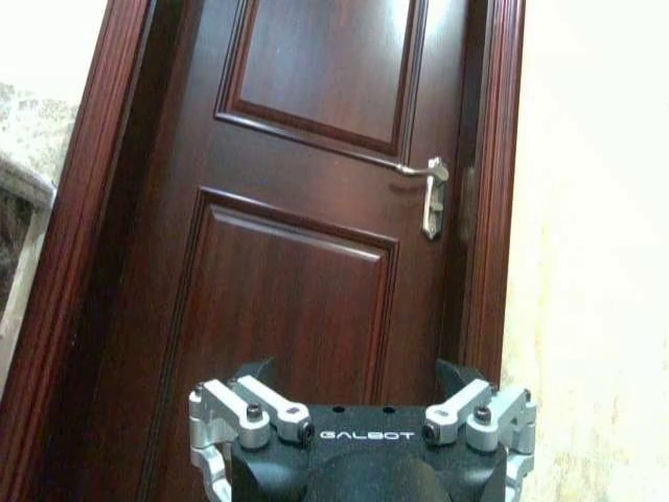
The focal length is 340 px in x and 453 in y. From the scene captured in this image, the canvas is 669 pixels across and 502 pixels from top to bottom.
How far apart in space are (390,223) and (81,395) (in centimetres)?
66.1

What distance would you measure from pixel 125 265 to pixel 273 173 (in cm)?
33.6

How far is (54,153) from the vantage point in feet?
1.978

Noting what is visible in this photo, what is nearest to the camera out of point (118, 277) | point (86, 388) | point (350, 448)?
point (350, 448)

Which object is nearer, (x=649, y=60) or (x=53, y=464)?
(x=53, y=464)

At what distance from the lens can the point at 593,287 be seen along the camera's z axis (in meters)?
0.678

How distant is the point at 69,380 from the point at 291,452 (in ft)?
2.180

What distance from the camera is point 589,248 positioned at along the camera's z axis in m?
0.691

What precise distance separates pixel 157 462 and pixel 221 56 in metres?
0.667

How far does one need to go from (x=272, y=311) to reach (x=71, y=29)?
567 millimetres

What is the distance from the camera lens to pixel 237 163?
0.752m

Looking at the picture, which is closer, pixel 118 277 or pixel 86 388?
pixel 86 388

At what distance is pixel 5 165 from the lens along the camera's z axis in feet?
1.603

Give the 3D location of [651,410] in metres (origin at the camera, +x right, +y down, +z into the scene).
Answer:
(0.606, 0.233, 0.650)

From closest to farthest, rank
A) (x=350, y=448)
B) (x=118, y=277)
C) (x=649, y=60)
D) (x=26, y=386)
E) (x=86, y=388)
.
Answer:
(x=350, y=448) < (x=26, y=386) < (x=86, y=388) < (x=118, y=277) < (x=649, y=60)

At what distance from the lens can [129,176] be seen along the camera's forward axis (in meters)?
0.672

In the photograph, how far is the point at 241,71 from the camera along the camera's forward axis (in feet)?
2.581

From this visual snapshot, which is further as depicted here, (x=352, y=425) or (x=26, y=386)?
(x=26, y=386)

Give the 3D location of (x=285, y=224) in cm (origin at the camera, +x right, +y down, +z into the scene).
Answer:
(-11.6, -4.4, 74.4)

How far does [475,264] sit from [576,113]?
362 millimetres

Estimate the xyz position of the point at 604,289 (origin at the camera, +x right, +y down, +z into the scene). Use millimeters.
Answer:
(539, 59, 680)

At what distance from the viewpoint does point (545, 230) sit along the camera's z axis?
27.08 inches

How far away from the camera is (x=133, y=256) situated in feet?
2.292
